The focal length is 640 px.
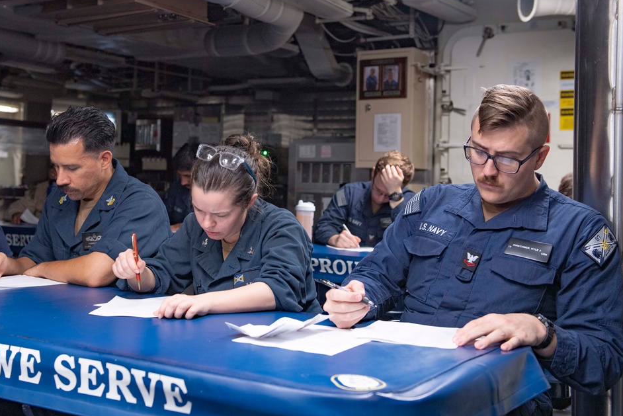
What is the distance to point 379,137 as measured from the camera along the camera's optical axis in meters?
6.16

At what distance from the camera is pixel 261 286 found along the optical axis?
2030mm

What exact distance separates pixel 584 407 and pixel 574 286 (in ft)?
1.64

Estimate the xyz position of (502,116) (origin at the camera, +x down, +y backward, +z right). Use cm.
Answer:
(-27, -189, 56)

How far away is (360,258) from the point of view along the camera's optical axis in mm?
4068

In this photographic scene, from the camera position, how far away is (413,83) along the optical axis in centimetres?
596

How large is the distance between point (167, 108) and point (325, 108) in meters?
2.51

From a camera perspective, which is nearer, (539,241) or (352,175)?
(539,241)

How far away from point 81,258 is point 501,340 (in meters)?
1.71

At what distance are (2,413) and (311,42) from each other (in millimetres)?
4729

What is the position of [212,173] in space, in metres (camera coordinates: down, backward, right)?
(-0.12, -2.18, -0.34)

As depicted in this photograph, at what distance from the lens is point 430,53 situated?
6229mm

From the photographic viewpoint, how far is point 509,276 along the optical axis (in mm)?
1880

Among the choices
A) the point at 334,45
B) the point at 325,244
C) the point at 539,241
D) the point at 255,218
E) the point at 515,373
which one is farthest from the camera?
the point at 334,45

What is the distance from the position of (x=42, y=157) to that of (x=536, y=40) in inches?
253

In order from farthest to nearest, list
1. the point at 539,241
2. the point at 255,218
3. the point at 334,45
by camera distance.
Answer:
the point at 334,45
the point at 255,218
the point at 539,241

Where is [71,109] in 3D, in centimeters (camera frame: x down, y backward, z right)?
(-44, -287, -107)

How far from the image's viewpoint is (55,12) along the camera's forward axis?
4693 mm

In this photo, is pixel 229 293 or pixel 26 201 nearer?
pixel 229 293

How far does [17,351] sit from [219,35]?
4.57m

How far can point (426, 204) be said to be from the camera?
223 cm

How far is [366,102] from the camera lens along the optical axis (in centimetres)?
626

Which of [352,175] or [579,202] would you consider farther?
[352,175]
